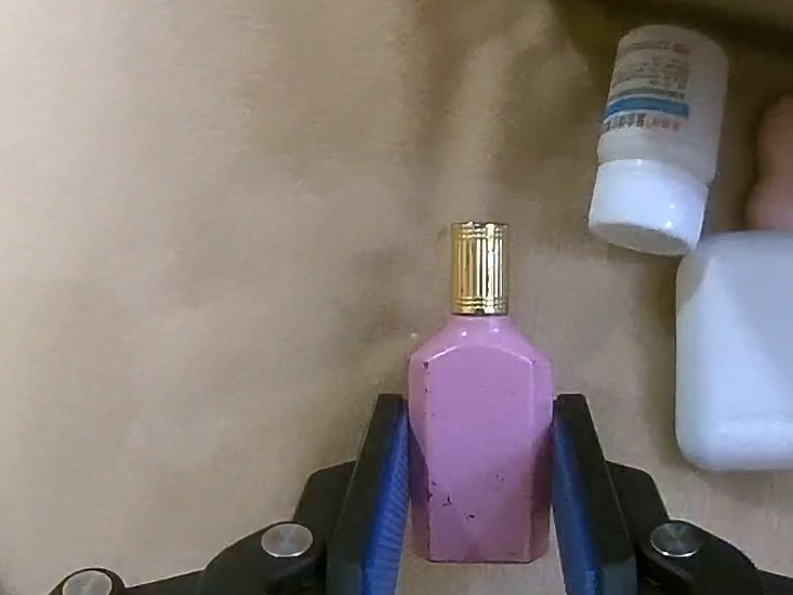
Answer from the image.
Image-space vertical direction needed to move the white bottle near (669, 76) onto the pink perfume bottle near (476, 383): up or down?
down

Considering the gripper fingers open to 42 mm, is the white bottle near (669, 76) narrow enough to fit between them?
yes

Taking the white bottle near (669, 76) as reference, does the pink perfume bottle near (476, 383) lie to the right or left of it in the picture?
left

